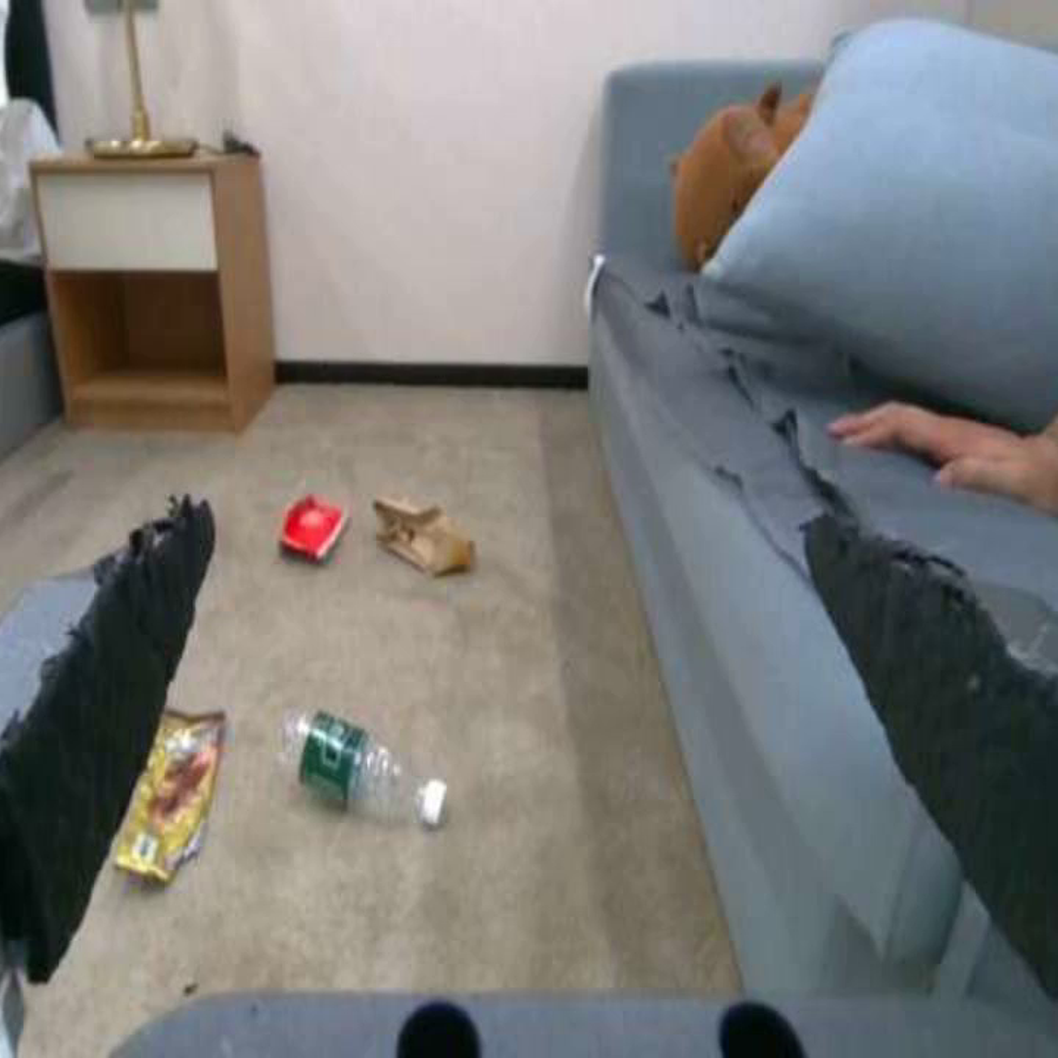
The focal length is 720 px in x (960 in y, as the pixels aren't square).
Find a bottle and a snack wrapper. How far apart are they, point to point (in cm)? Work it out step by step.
Bottle: at (337, 758), depth ≈ 72.3 cm
Snack wrapper: at (160, 839), depth ≈ 70.8 cm
Gap across the image ≈ 18.2 cm
Depth gap = 72.3 - 70.8 = 1.5 cm
Distance = √(gap across the image² + depth gap²) = √(18.2² + 1.5²) = 18.3 cm
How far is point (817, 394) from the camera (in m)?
0.736
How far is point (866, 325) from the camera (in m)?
0.676
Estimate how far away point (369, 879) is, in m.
0.686
